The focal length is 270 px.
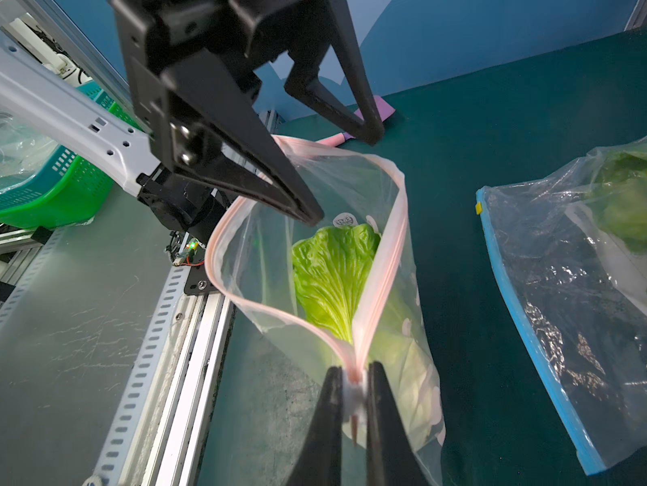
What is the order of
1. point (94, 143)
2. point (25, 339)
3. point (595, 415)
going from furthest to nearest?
point (25, 339), point (94, 143), point (595, 415)

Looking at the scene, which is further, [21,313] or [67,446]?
[21,313]

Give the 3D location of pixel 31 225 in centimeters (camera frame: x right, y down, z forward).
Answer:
(-65.6, -3.7, 66.4)

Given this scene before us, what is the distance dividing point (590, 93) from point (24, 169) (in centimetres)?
103.2

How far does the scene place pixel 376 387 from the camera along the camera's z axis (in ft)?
0.268

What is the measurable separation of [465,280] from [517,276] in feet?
0.193

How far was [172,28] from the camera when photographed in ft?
0.326

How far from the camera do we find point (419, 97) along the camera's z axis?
20.02 inches

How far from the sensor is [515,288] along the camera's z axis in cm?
25.4

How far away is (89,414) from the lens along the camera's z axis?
15.60 inches

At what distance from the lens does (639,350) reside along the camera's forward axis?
198mm

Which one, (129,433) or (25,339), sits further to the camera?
(25,339)

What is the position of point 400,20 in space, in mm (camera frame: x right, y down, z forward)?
(139, -371, 459)

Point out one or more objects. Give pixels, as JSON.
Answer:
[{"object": "small round sticker", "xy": [344, 220]}, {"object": "zip-top bag", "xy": [412, 319]}]

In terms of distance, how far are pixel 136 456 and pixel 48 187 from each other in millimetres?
517

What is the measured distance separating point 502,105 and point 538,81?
8.1cm

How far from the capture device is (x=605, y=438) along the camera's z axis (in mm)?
187

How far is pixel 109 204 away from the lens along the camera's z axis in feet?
2.184
